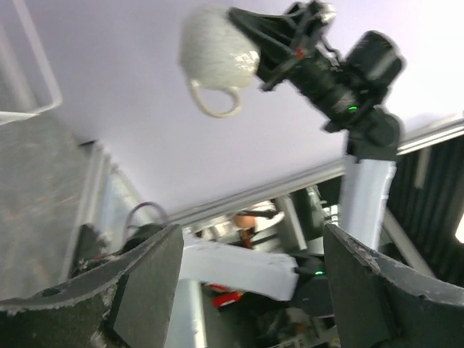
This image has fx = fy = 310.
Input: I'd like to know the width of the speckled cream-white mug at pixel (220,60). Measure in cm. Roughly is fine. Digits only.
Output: 8
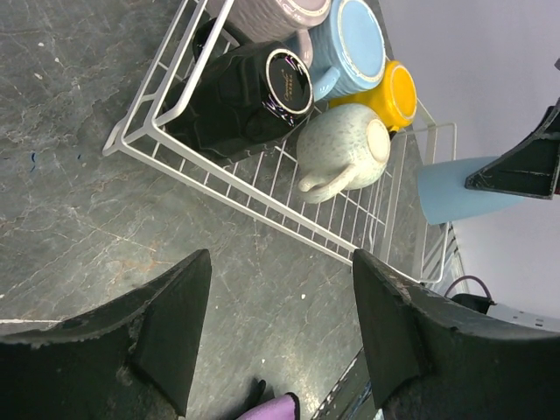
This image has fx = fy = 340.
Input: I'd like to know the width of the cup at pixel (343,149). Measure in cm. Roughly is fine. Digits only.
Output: 10
